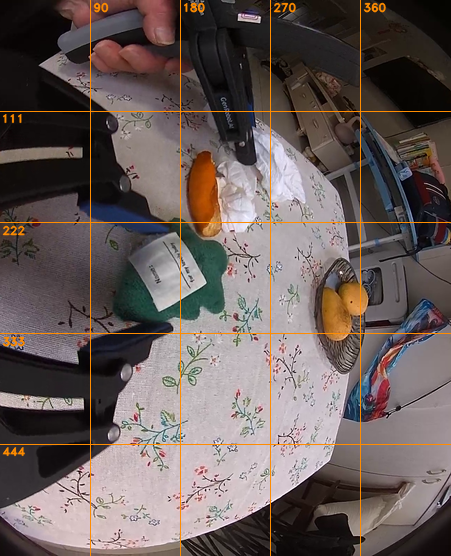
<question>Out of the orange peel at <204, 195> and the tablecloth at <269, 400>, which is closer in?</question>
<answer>the orange peel</answer>
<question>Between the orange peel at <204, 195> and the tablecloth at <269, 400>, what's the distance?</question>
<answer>17.5 cm</answer>
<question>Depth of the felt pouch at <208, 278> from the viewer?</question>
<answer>11.7 cm</answer>
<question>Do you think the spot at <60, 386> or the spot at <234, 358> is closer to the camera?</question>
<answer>the spot at <60, 386></answer>
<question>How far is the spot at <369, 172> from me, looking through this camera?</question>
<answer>108.2 cm</answer>
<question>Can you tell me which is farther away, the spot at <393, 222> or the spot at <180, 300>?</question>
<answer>the spot at <393, 222></answer>
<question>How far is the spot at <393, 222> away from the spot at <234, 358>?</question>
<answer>104.3 cm</answer>
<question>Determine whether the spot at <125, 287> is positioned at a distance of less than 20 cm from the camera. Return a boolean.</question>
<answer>true</answer>
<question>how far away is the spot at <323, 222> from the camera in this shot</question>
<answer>26.7 cm</answer>
